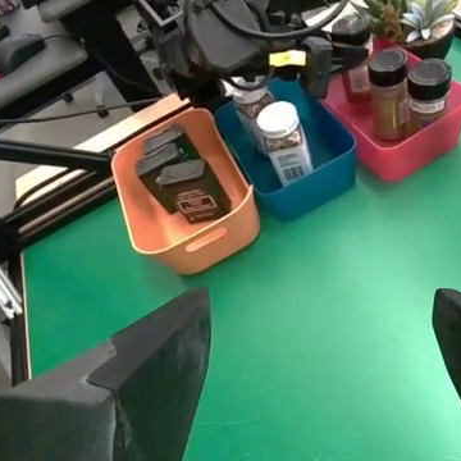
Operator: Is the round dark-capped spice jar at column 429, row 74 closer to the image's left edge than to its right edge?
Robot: no
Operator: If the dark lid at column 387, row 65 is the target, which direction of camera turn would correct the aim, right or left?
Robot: right
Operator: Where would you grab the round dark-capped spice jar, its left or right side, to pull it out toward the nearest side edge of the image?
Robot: right
